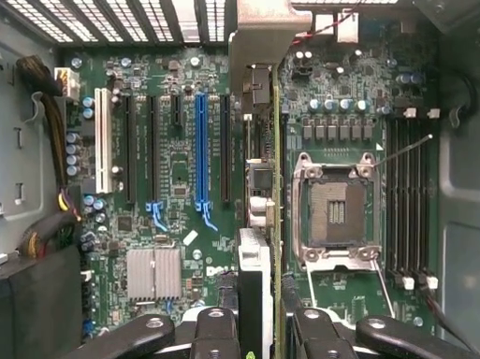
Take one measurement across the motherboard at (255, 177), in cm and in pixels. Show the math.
True size ≈ 31.7 cm
Endpoints: (71, 181), (436, 174)
Apparent size = √((436 − 71)² + (181 − 174)²) = 365 px
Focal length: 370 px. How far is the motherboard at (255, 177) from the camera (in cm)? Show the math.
Depth = focal length × true size / apparent size = 370 × 31.7 / 365 = 32.1 cm
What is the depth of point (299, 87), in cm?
31.7
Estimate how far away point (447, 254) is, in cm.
31.2
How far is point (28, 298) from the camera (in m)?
0.215
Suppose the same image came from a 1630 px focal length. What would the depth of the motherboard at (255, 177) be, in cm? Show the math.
Depth = focal length × true size / apparent size = 1630 × 31.7 / 365 = 141.6 cm
